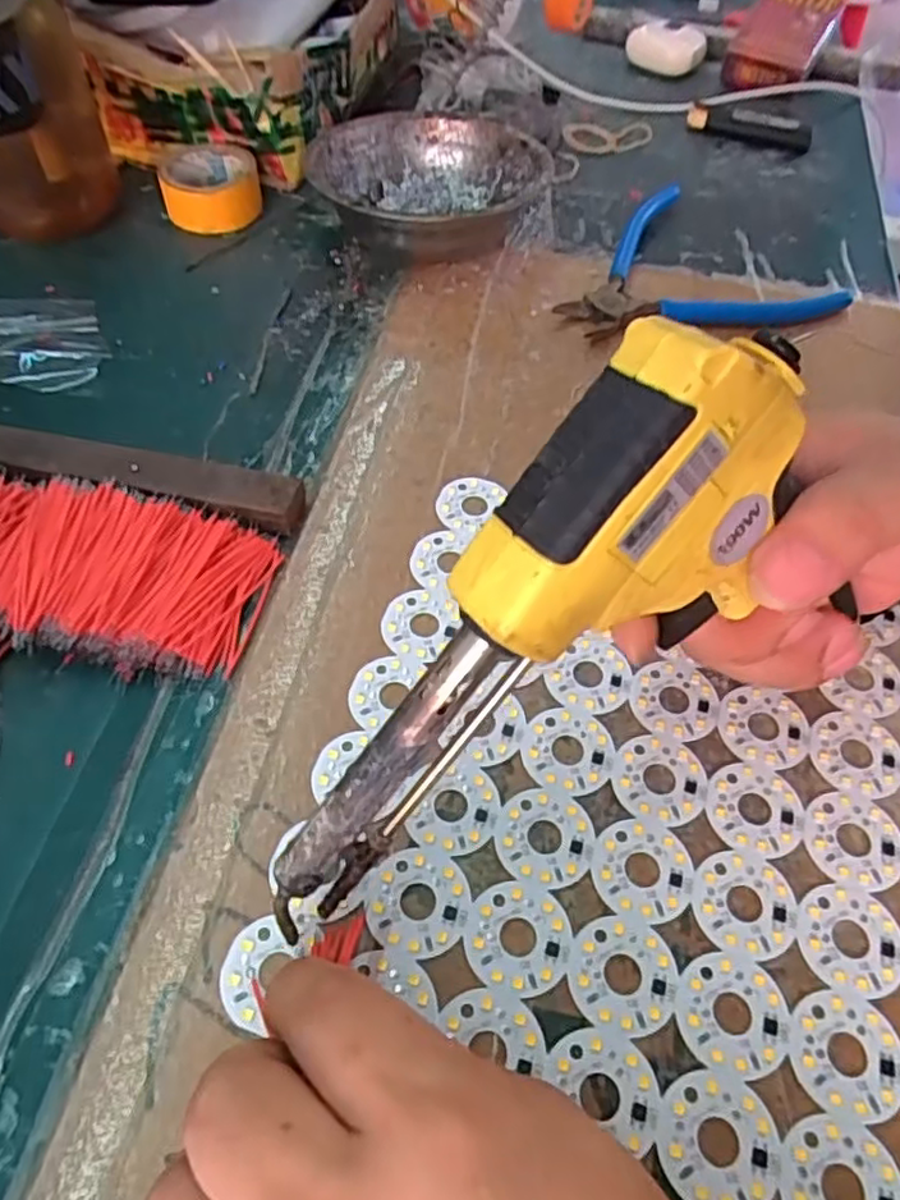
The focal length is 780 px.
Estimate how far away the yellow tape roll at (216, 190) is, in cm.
44.1
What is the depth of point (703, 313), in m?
0.405
